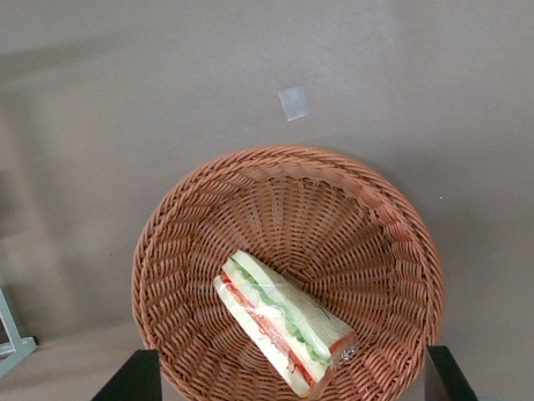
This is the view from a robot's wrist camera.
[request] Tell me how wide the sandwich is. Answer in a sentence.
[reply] The estimated width of the sandwich is 6.5 centimeters.
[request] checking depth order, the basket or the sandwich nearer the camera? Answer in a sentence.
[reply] For the basket versus the sandwich, closer to the camera is the sandwich.
